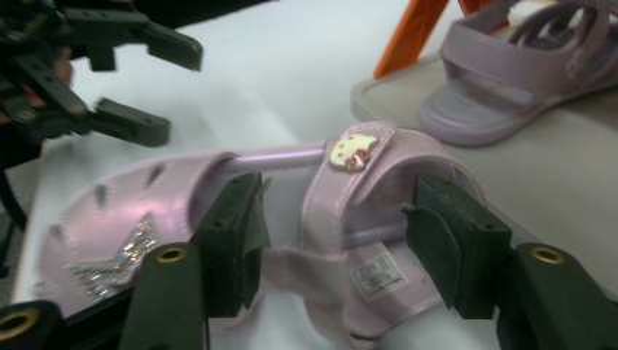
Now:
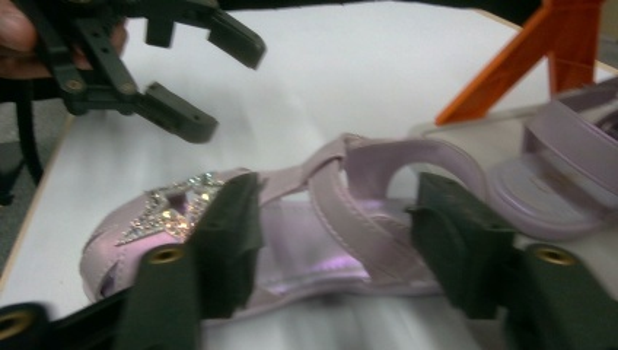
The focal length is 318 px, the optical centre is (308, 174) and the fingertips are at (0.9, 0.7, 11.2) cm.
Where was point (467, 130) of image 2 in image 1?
[404, 77]
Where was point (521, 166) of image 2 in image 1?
[448, 91]
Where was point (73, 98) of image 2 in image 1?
[29, 128]
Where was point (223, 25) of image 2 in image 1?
[158, 36]
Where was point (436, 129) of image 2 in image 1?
[376, 82]
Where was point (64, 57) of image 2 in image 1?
[12, 93]
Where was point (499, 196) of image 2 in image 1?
[433, 119]
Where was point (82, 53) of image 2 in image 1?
[31, 90]
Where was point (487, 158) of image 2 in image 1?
[422, 94]
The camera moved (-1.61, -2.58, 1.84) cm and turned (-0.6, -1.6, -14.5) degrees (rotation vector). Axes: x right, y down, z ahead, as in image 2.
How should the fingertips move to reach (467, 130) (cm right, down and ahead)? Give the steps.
In image 1: (404, 77)
Lens distortion: small
Corrected for the turn = (404, 77) rotated by (0.6, 1.6, 14.5) degrees = (436, 101)
Disparity in x = 436 − 467 = -31 px
Pixels from centre = 436 − 308 = 128 px
Depth = (focal length × move right − pixels from centre × move ahead) / disparity = (318 × (-1.61) − 128 × 1.84) / (-31) = (-511.98 − 235.52) / (-31) = -747.5 / (-31) = 24.1 cm
Right of the camera = (x − centre x) × depth / focal length = (467 − 308) × 24.1 / 318 = 12.1 cm
Down from the camera = (y − centre y) × depth / focal length = (130 − 174) × 24.1 / 318 = -3.3 cm
Offset = (right, down, depth) − fingertips = (12.1, -3.3, 24.1) − (0.9, 0.7, 11.2) = (11.2, -4.0, 12.9) cm
Would closing now pinch that exact spot? no
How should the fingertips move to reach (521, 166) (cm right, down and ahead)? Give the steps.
In image 1: (448, 91)
Lens distortion: small
Corrected for the turn = (448, 91) rotated by (0.6, 1.6, 14.5) degrees = (476, 126)
Disparity in x = 476 − 521 = -45 px
Pixels from centre = 476 − 308 = 168 px
Depth = (focal length × move right − pixels from centre × move ahead) / disparity = (318 × (-1.61) − 168 × 1.84) / (-45) = (-511.98 − 309.12) / (-45) = -821.1 / (-45) = 18.2 cm
Right of the camera = (x − centre x) × depth / focal length = (521 − 308) × 18.2 / 318 = 12.2 cm
Down from the camera = (y − centre y) × depth / focal length = (166 − 174) × 18.2 / 318 = -0.5 cm
Offset = (right, down, depth) − fingertips = (12.2, -0.5, 18.2) − (0.9, 0.7, 11.2) = (11.3, -1.2, 7.0) cm
Would closing now pinch that exact spot? no
